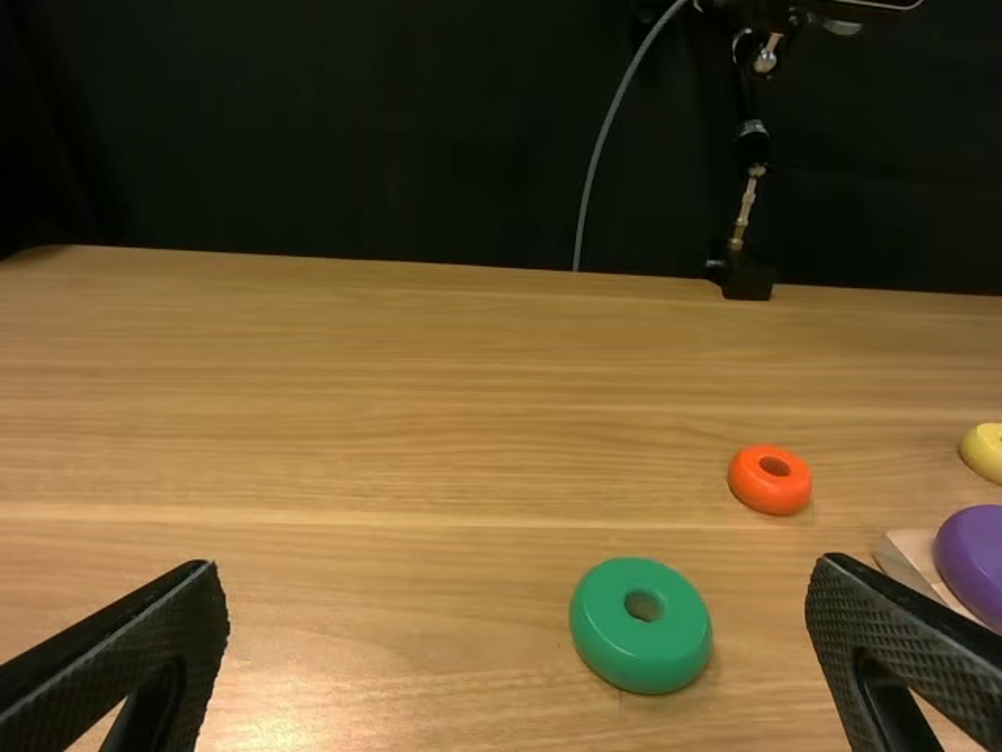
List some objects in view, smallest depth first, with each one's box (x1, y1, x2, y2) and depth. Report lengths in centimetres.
1. green ring: [570, 558, 712, 694], 22.9 cm
2. wooden block: [874, 528, 985, 625], 28.5 cm
3. orange ring: [728, 445, 813, 515], 32.5 cm

